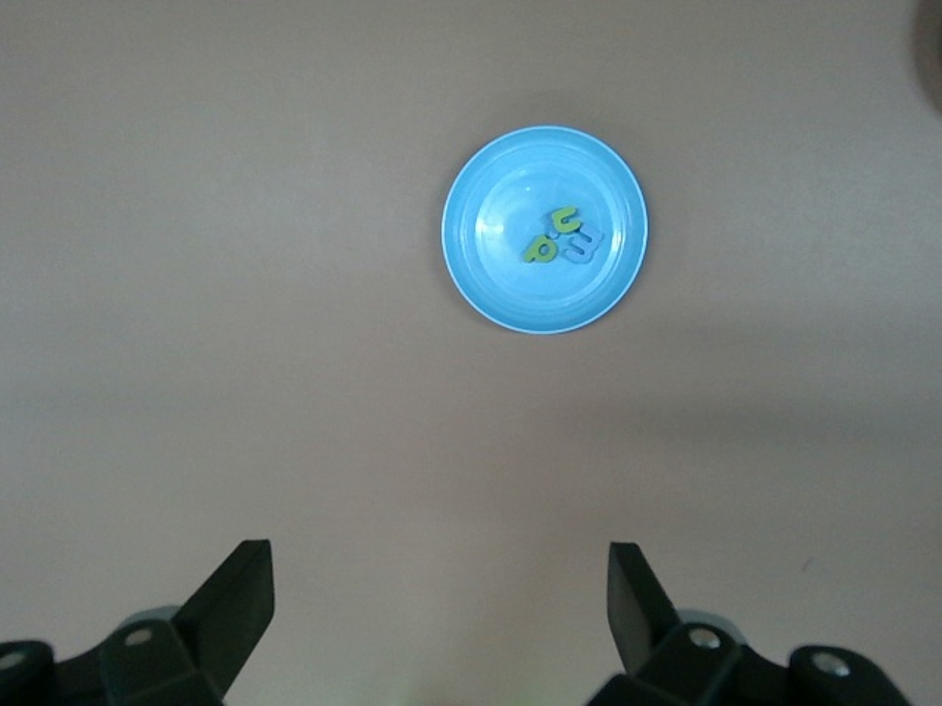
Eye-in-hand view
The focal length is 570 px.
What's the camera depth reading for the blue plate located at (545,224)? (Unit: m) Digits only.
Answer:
0.572
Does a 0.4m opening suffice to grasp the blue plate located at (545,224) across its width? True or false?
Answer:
True
